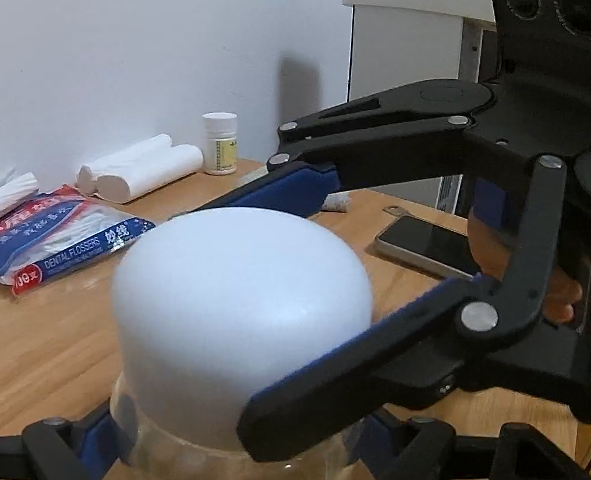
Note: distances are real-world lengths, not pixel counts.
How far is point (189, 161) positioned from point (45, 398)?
343mm

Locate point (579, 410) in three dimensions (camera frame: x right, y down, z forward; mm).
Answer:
(55, 30, 65)

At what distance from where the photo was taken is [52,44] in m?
0.353

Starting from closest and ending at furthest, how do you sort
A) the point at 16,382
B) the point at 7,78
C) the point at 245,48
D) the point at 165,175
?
the point at 16,382 < the point at 7,78 < the point at 165,175 < the point at 245,48

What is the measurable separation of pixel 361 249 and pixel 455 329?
0.280 metres

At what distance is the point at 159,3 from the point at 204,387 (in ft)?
1.670

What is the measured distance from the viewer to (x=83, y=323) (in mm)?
239

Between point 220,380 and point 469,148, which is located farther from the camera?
point 469,148

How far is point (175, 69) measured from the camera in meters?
0.506

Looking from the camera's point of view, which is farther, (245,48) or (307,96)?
(307,96)

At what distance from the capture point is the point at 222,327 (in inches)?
3.05

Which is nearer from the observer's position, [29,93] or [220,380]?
[220,380]

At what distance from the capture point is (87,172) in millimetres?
415

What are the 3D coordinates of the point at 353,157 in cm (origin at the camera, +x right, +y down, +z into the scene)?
(1.9, -2.7, 14.1)

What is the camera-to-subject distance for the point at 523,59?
0.144 m

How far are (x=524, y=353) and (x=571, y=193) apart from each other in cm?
5.7

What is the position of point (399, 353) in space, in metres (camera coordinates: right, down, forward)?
(0.020, 0.021, 0.079)

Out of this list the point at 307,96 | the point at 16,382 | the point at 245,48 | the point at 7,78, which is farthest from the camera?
the point at 307,96

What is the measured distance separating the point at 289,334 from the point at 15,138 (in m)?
0.398

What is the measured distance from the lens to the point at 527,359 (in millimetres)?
71

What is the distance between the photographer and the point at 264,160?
0.727 meters

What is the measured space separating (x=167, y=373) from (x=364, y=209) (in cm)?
37.3

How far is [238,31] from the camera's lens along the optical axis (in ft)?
1.905
